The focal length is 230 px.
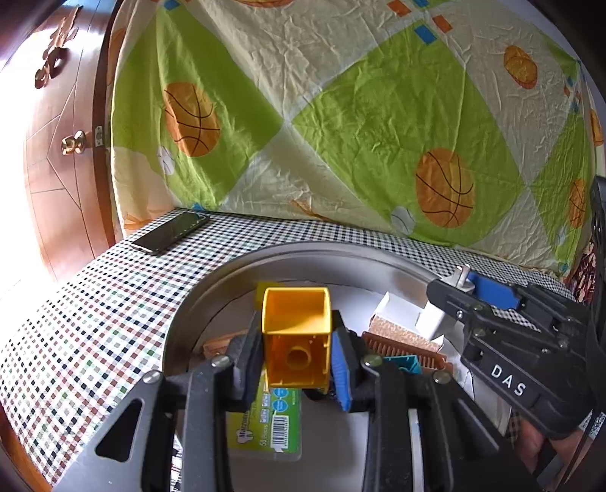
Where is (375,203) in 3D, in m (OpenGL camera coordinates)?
(0.155, 0.108, -0.429)

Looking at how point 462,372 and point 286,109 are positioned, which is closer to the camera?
point 462,372

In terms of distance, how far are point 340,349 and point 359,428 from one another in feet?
0.360

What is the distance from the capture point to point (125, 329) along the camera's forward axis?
0.624 feet

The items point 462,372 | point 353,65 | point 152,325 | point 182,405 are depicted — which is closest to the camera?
point 182,405

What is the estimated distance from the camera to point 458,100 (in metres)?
0.271

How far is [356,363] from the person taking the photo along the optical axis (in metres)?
0.075

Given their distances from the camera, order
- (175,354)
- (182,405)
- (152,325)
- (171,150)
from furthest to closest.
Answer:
(171,150) → (152,325) → (175,354) → (182,405)

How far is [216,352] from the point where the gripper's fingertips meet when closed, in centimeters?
6.2

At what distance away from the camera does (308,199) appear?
1.460 feet

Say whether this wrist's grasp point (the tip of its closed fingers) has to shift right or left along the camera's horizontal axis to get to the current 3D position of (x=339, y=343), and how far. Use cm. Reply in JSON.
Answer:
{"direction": "right", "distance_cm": 1.8}

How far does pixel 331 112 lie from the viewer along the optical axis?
13.17 inches

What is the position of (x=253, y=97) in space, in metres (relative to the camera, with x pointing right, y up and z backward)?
(-0.077, 0.296, -0.346)

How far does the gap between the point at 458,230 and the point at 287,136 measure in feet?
1.320

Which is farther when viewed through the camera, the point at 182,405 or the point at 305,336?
the point at 305,336

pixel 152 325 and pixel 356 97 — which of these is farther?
pixel 356 97

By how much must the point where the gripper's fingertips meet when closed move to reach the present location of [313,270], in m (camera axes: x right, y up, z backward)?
(0.020, 0.021, -0.139)

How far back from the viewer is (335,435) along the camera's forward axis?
5.16 inches

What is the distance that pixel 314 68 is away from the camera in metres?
0.294

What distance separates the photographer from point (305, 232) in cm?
43.3

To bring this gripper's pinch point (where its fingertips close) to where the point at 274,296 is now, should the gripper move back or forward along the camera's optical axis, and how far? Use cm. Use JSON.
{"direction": "back", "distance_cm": 1.8}

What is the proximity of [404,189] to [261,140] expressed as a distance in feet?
0.932

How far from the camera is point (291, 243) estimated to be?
0.250m

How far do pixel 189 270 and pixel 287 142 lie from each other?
28.1 cm

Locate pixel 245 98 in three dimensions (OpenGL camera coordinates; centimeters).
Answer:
(-9.4, 29.5, -34.5)

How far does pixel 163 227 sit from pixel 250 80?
12.68 inches

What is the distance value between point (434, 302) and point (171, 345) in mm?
183
